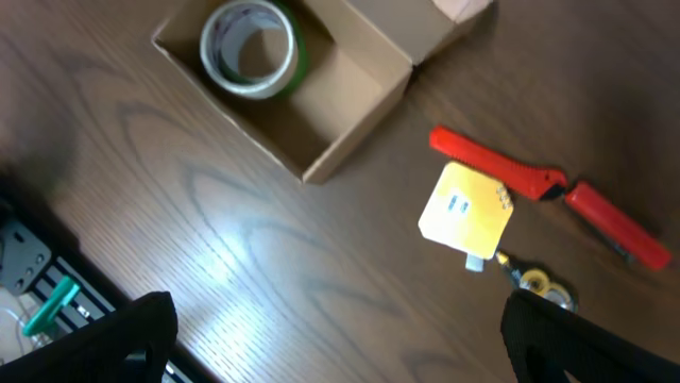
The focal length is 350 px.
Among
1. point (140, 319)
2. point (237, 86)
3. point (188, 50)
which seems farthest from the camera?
point (188, 50)

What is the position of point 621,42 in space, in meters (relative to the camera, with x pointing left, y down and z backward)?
(-0.306, -0.159, -0.367)

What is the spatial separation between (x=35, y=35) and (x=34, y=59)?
2.9 cm

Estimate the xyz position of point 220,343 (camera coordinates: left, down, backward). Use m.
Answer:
(0.135, 0.178, -0.398)

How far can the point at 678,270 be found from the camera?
358 millimetres

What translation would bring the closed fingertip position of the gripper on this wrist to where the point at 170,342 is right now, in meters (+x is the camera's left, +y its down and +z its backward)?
(0.046, 0.008, -0.001)

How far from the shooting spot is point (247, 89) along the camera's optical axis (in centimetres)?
32.0

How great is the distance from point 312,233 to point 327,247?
0.023m

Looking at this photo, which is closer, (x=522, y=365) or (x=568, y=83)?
(x=522, y=365)

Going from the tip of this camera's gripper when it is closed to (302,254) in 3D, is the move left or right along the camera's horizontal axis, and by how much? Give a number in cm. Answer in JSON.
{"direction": "left", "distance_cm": 3.9}

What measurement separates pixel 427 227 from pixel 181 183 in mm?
287

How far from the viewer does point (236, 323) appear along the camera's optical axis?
397 mm

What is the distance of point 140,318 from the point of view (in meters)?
0.080

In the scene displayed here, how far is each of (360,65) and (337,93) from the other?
4.0 cm

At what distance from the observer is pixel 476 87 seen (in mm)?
379

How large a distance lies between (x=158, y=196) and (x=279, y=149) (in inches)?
6.16

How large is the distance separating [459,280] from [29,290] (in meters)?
0.488

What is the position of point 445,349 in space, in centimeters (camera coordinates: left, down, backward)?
(-12.0, 17.5, -37.6)

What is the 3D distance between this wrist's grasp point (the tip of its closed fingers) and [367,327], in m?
0.314

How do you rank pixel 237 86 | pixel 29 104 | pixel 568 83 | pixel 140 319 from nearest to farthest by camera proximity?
1. pixel 140 319
2. pixel 237 86
3. pixel 568 83
4. pixel 29 104

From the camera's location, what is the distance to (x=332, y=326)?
387 mm

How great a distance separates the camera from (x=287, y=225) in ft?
1.292

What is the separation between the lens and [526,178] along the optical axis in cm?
35.8

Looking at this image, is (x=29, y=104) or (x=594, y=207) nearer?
(x=594, y=207)

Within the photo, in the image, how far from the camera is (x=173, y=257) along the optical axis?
40.5 centimetres

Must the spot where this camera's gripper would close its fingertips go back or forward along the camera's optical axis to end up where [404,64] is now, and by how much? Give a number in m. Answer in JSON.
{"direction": "forward", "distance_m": 0.207}

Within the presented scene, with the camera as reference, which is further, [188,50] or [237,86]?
[188,50]
